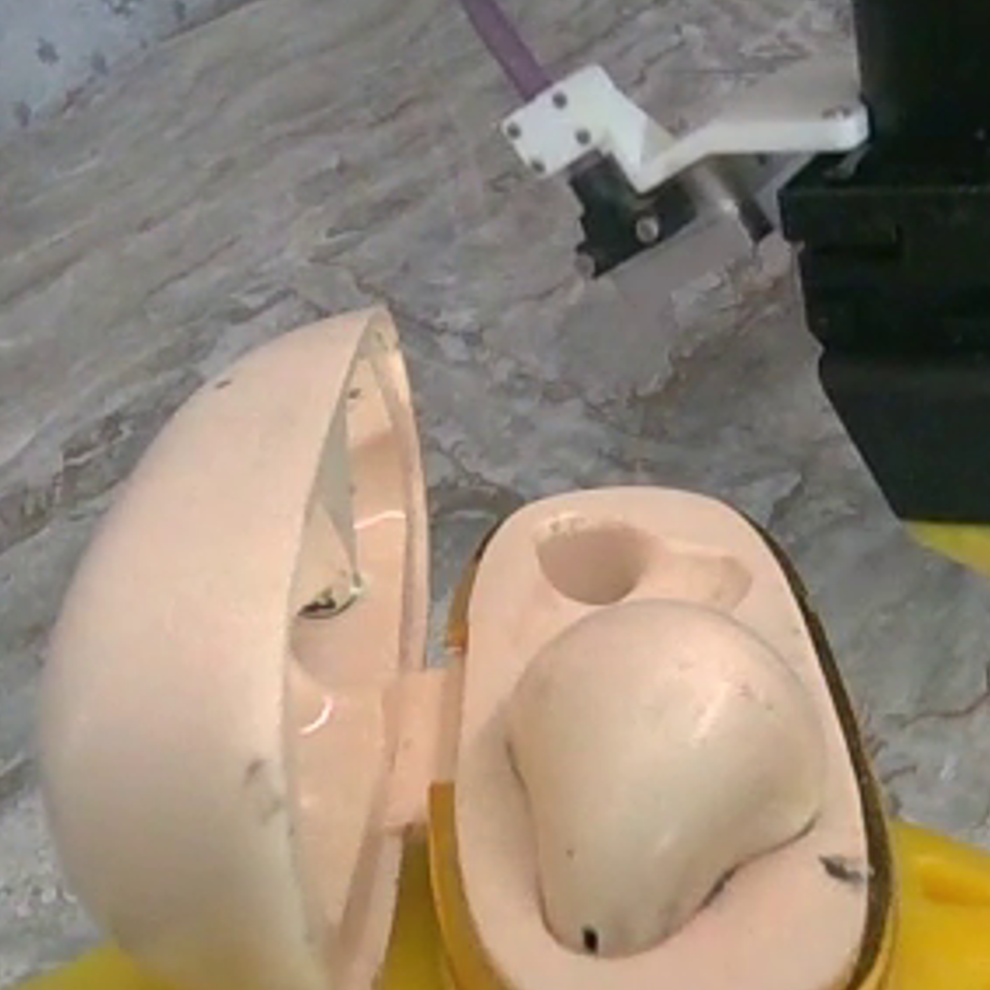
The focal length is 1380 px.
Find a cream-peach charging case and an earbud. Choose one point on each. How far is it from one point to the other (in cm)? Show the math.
Cream-peach charging case: pixel (253, 739), depth ≈ 5.8 cm
Earbud: pixel (666, 739), depth ≈ 6.1 cm
Offset in the image plane ≈ 1.8 cm
Depth offset = 6.1 - 5.8 = 0.3 cm
Total distance = √(offset in the image plane² + depth offset²) = √(1.8² + 0.3²) = 1.8 cm
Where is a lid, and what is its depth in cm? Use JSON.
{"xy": [239, 641], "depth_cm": 6.0}
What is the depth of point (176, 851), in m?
0.06
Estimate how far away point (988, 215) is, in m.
0.23
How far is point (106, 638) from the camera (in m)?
0.06
